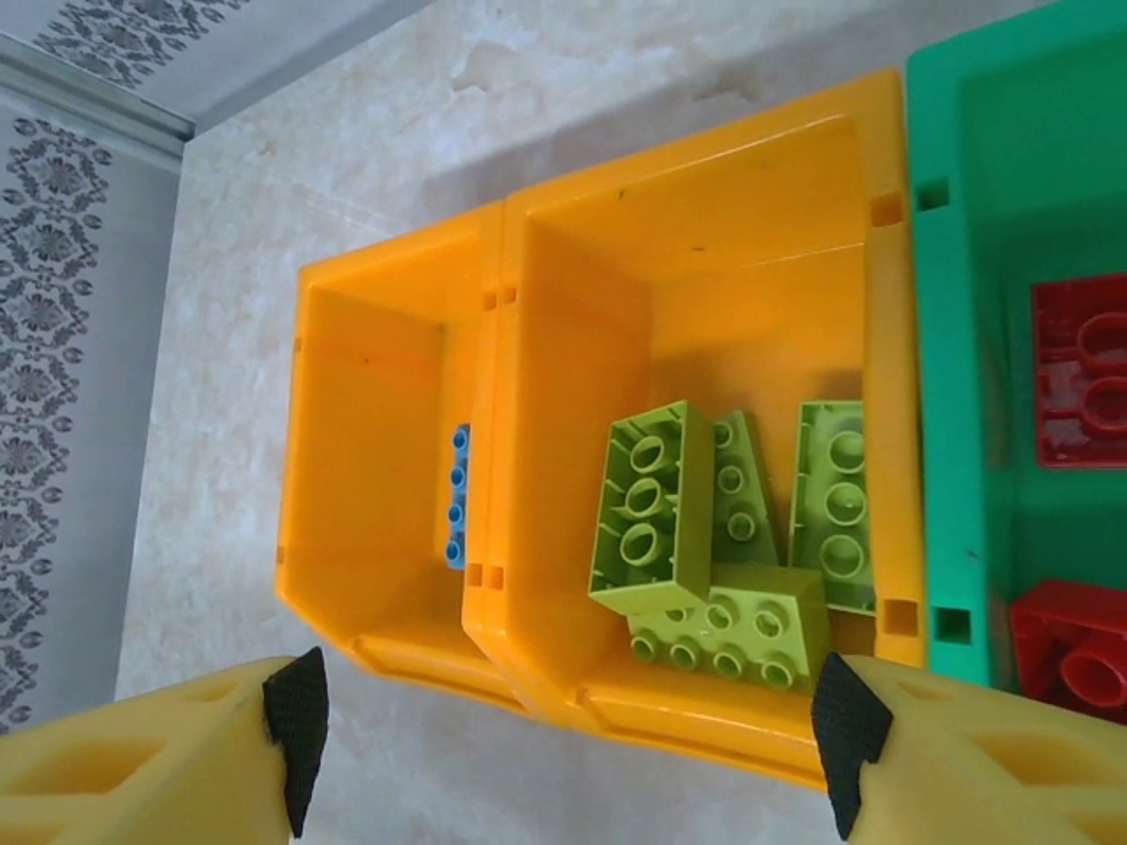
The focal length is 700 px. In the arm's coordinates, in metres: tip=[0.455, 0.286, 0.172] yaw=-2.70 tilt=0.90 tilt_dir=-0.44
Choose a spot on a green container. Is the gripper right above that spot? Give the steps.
Green container: pixel (978, 231)
Spot straight below the gripper: (873, 620)
Offset right in the picture ~ 0.046 m
Offset up in the picture ~ 0.090 m
Picture right, in the arm's axes = (cos(yaw), sin(yaw)) = (cos(-2.70), sin(-2.70)) = (-0.904, -0.427)
Picture up, in the arm's axes = (-sin(yaw), cos(yaw)) = (0.427, -0.904)
Move = offset right * picture right + offset up * picture up = 0.046 * (-0.904, -0.427) + 0.090 * (0.427, -0.904) = (-0.003, -0.101) m
Target = tip + move = (0.455, 0.286) + (-0.003, -0.101) = (0.452, 0.185) m
Distance to move = sqrt((-0.003)**2 + (-0.101)**2) = 0.101 m
Lined up (within 0.02 m)? 0.101 >= 0.02, so no
